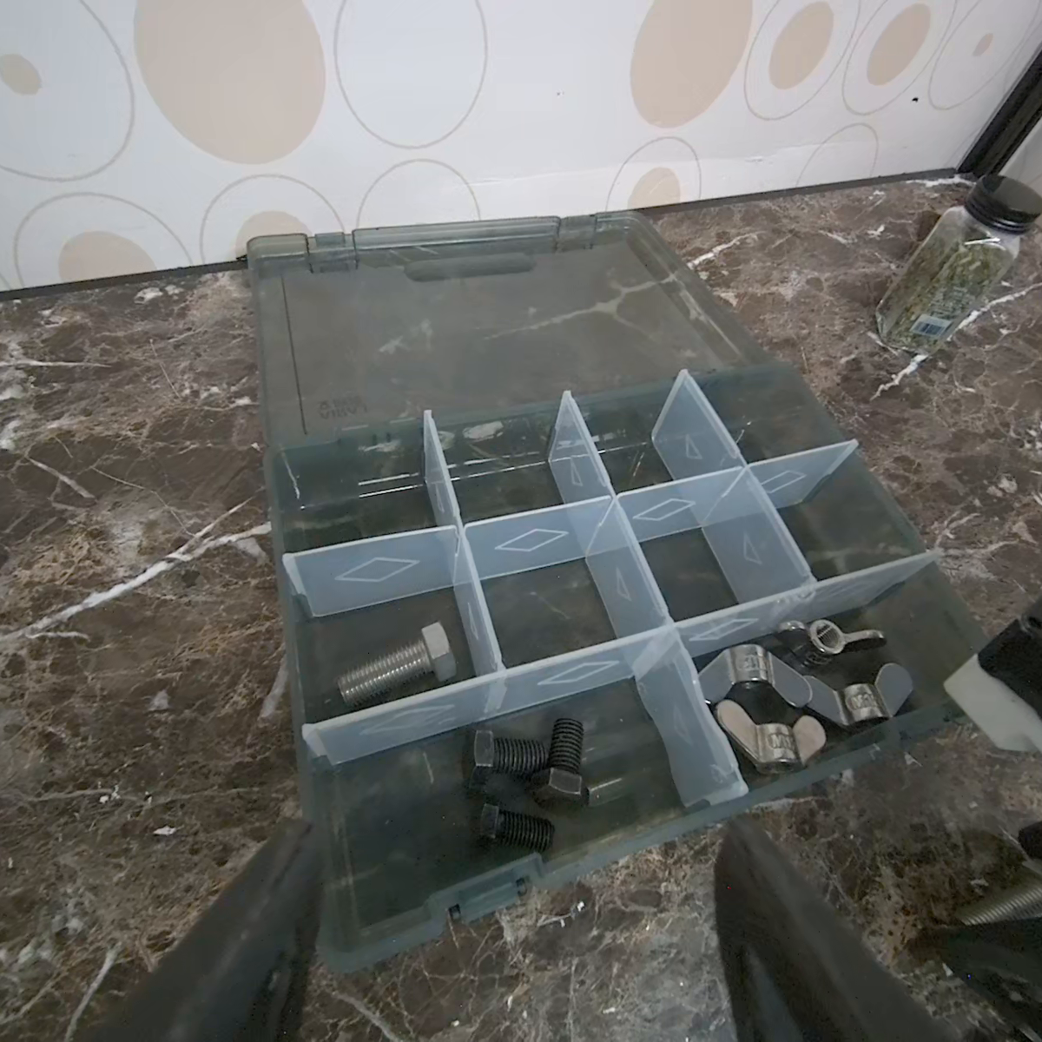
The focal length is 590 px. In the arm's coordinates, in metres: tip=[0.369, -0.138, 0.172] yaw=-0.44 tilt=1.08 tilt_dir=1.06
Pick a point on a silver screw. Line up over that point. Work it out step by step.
Silver screw: at (388, 670)
Going straight down, the gripper lands at: (471, 907)
Error right in the image ≈ -0.037 m
Error up in the image ≈ 0.084 m
Image right, in the arm's axes = (cos(yaw), sin(yaw)) = (cos(-0.44), sin(-0.44)) = (0.905, -0.426)
Image up, in the arm's axes = (-sin(yaw), cos(yaw)) = (0.426, 0.905)
Move = error right × image right + error up × image up = -0.037 × (0.905, -0.426) + 0.084 × (0.426, 0.905) = (0.002, 0.092) m
New position = tip + move = (0.369, -0.138) + (0.002, 0.092) = (0.371, -0.046) m
Distance to move = √(0.002² + 0.092²) = 0.092 m
Lined up before the move (within 0.02 m)? 0.092 ≥ 0.02, so no
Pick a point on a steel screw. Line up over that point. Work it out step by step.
Steel screw: at (521, 830)
Going straight down, the gripper lands at: (471, 907)
Error right in the image ≈ 0.021 m
Error up in the image ≈ 0.025 m
Image right, in the arm's axes = (cos(yaw), sin(yaw)) = (cos(-0.44), sin(-0.44)) = (0.905, -0.426)
Image up, in the arm's axes = (-sin(yaw), cos(yaw)) = (0.426, 0.905)
Move = error right × image right + error up × image up = 0.021 × (0.905, -0.426) + 0.025 × (0.426, 0.905) = (0.030, 0.014) m
New position = tip + move = (0.369, -0.138) + (0.030, 0.014) = (0.399, -0.124) m
Distance to move = √(0.030² + 0.014²) = 0.033 m
Lined up before the move (within 0.02 m)? 0.033 ≥ 0.02, so no
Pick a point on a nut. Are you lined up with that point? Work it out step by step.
Nut: at (434, 635)
Going straight down, the gripper lands at: (471, 907)
Error right in the image ≈ -0.018 m
Error up in the image ≈ 0.095 m
Image right, in the arm's axes = (cos(yaw), sin(yaw)) = (cos(-0.44), sin(-0.44)) = (0.905, -0.426)
Image up, in the arm's axes = (-sin(yaw), cos(yaw)) = (0.426, 0.905)
Move = error right × image right + error up × image up = -0.018 × (0.905, -0.426) + 0.095 × (0.426, 0.905) = (0.024, 0.094) m
New position = tip + move = (0.369, -0.138) + (0.024, 0.094) = (0.393, -0.044) m
Distance to move = √(0.024² + 0.094²) = 0.097 m
Lined up (within 0.02 m)? 0.097 ≥ 0.02, so no
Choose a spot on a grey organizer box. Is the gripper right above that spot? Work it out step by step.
Grey organizer box: at (608, 530)
Going straight down, the gripper lands at: (471, 907)
Error right in the image ≈ 0.060 m
Error up in the image ≈ 0.141 m
Image right, in the arm's axes = (cos(yaw), sin(yaw)) = (cos(-0.44), sin(-0.44)) = (0.905, -0.426)
Image up, in the arm's axes = (-sin(yaw), cos(yaw)) = (0.426, 0.905)
Move = error right × image right + error up × image up = 0.060 × (0.905, -0.426) + 0.141 × (0.426, 0.905) = (0.114, 0.102) m
New position = tip + move = (0.369, -0.138) + (0.114, 0.102) = (0.483, -0.036) m
Distance to move = √(0.114² + 0.102²) = 0.153 m
Lined up (within 0.02 m)? 0.153 ≥ 0.02, so no
